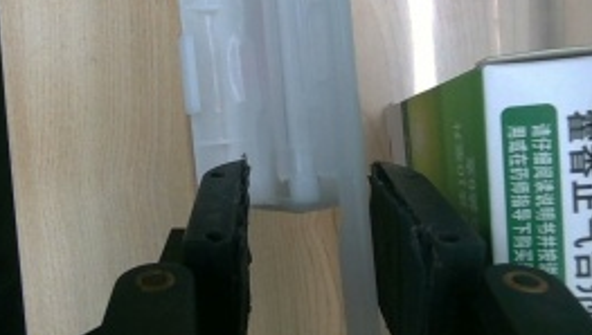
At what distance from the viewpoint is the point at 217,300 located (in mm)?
76

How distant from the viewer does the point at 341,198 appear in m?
0.077

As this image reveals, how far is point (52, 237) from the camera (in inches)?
7.12

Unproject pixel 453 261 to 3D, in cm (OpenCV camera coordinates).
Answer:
(2.2, 1.3, 6.9)

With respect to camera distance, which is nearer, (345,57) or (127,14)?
(345,57)

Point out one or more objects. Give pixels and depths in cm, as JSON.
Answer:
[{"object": "latch", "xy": [190, 75], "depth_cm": 12.5}]

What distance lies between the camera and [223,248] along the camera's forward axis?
0.241ft

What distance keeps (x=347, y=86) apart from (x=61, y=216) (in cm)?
14.3

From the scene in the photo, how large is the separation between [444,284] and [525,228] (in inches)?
0.88

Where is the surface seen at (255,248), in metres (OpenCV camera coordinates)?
(-0.015, 0.030, 0.180)

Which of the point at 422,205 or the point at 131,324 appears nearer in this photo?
the point at 131,324

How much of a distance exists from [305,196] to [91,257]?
13.1 centimetres

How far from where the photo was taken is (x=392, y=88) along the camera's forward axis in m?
0.176

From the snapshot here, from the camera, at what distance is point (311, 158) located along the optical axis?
3.22 inches

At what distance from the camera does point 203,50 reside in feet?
0.406

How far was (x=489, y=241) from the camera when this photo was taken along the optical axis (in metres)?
0.075

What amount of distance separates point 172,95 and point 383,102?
0.077m

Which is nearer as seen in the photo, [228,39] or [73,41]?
[228,39]
